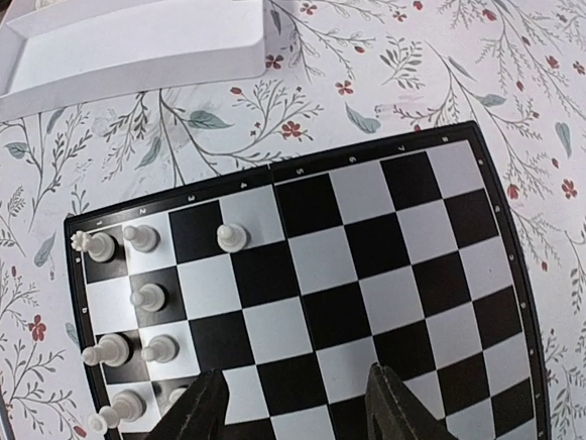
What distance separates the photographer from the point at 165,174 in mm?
214

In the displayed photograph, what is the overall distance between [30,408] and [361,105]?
332 millimetres

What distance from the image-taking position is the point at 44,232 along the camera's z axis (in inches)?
8.15

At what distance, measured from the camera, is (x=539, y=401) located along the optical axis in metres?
0.16

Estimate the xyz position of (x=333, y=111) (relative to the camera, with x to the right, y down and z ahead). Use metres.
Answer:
(0.027, -0.072, 0.221)

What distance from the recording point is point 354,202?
0.19 meters

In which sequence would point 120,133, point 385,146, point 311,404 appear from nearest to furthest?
point 311,404 < point 385,146 < point 120,133

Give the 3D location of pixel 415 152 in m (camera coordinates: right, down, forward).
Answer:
(0.074, -0.040, 0.197)

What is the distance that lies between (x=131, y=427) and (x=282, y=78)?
0.817 feet

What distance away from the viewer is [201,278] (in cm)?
18.4

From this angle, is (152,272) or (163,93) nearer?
(152,272)

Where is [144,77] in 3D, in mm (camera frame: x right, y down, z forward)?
(-103, -98, 209)

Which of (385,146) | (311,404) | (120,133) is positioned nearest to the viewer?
(311,404)

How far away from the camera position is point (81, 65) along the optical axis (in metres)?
0.23

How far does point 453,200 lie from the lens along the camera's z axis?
0.626 ft

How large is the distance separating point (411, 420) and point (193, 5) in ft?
1.01

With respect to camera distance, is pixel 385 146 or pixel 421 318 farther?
pixel 385 146

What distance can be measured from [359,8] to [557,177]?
207 mm

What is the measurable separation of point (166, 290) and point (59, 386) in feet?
0.40

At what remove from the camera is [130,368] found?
0.566 feet

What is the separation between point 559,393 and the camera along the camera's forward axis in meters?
0.18

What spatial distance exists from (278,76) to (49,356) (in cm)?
26.0
